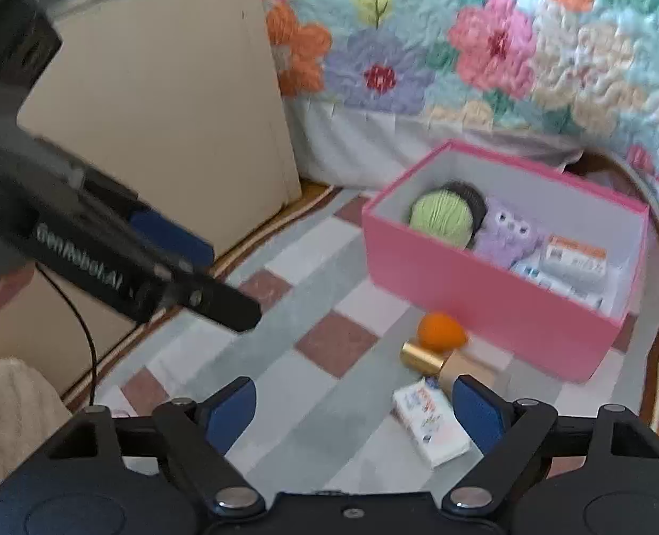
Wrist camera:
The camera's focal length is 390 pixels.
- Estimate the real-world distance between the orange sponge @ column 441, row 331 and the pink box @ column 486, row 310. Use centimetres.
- Approx. 4.9 centimeters.
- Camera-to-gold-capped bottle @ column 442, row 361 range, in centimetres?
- Approx. 35.5 centimeters.
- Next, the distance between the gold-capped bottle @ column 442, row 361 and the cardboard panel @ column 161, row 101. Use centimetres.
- Approx. 41.8 centimeters.
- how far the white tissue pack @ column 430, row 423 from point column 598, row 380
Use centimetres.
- Approx. 19.3 centimeters.
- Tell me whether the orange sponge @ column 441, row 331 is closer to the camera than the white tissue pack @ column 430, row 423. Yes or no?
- No.
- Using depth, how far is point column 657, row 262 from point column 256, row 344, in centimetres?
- Approx. 49.4 centimeters.
